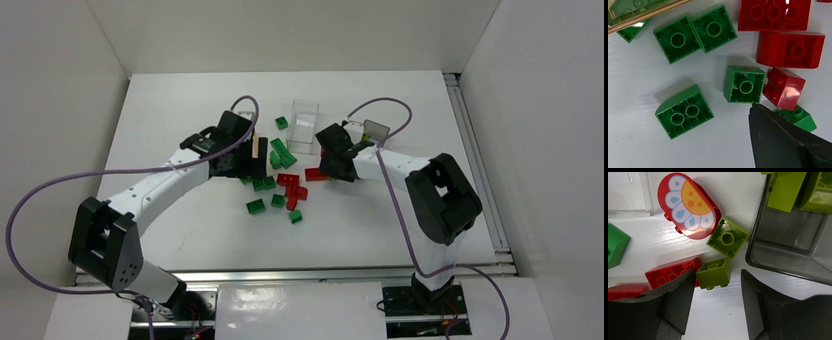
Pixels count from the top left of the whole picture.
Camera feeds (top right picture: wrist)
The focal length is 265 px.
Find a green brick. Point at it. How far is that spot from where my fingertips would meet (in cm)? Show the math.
Where the fingertips would meet: at (671, 109), depth: about 14.9 cm
Green brick: at (684, 112), depth: about 24.9 cm
Ahead = object depth - fingertip depth = 24.9 - 14.9 = 10.0 cm
Right of the fingertips: about 0.8 cm
Down from the fingertips: about 1.3 cm
Distance = sqrt(ahead^2 + right^2 + down^2) = sqrt(10.0^2 + 0.8^2 + 1.3^2) = 10.1 cm
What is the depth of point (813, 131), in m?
0.298
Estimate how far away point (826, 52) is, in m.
0.268
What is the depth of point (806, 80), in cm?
27.6
